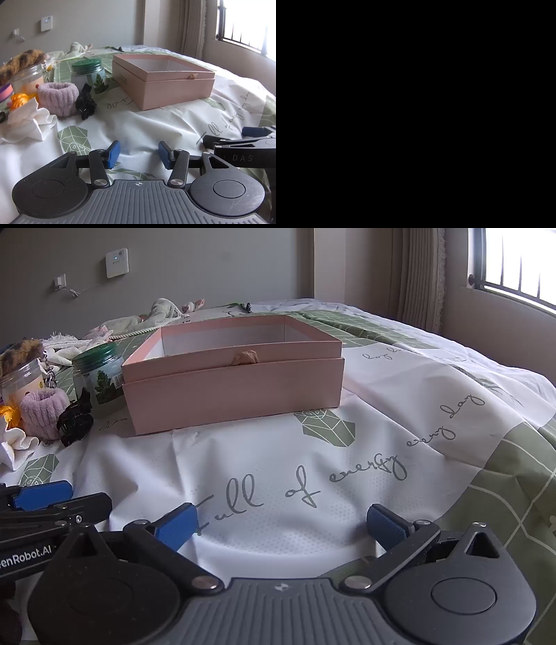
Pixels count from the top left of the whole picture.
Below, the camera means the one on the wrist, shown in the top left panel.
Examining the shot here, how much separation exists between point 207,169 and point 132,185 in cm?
4.7

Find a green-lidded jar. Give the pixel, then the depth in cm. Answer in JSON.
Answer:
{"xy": [89, 74], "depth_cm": 22.3}

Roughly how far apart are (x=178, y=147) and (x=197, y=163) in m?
0.07

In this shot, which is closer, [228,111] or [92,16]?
[228,111]

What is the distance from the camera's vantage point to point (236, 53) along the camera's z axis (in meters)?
1.07

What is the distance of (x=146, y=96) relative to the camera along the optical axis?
0.21 meters

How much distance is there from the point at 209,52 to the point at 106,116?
1.75 m

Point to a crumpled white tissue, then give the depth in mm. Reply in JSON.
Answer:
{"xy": [29, 124], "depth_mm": 128}

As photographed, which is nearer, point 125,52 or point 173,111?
point 173,111

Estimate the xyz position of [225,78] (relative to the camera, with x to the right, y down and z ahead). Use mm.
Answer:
(304, -129, 371)

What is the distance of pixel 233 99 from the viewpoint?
0.894 feet

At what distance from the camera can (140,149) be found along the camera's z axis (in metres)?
0.15

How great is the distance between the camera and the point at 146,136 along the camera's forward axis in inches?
6.80

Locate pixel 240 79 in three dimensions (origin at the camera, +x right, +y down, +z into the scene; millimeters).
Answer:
(514, -175, 484)

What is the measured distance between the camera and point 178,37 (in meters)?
1.64

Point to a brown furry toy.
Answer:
[21,62]

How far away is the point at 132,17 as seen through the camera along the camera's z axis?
4.025 feet

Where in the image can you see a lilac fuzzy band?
(59, 98)

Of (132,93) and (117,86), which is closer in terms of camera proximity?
(132,93)

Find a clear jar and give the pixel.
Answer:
[27, 77]

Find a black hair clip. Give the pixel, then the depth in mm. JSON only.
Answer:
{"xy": [86, 103], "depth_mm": 201}

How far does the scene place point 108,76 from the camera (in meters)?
0.36

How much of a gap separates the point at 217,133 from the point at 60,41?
1495 millimetres
